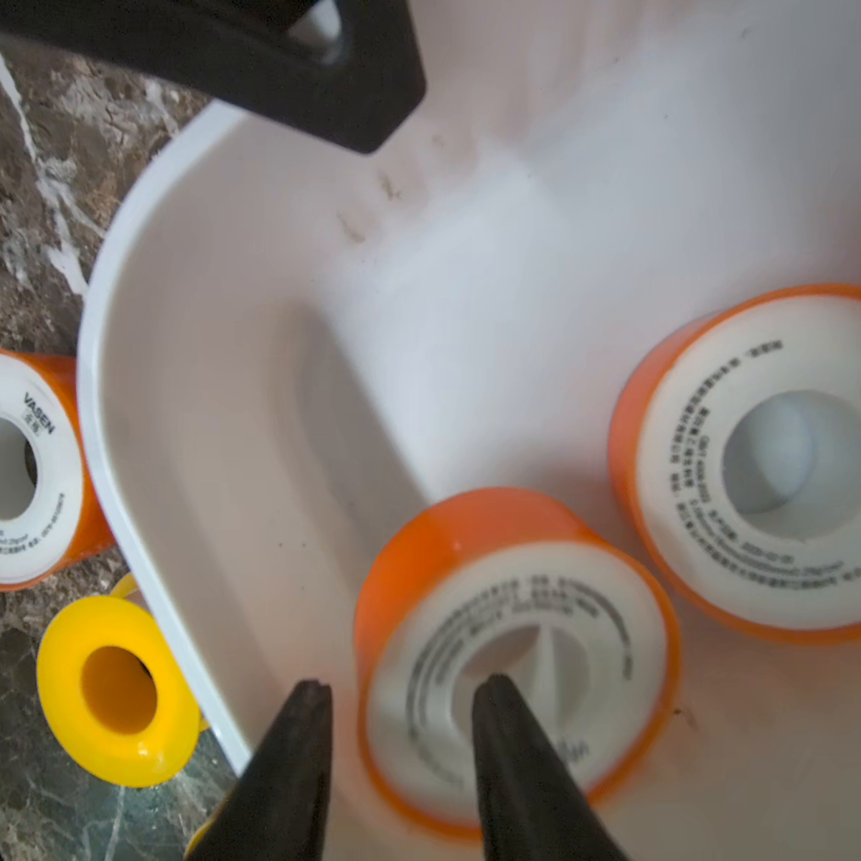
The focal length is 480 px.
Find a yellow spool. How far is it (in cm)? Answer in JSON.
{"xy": [119, 704], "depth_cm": 15.5}
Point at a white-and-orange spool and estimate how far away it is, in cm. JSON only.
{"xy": [817, 455], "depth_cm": 12.0}
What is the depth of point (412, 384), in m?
0.14
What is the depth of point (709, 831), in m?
0.10
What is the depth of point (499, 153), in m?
0.13
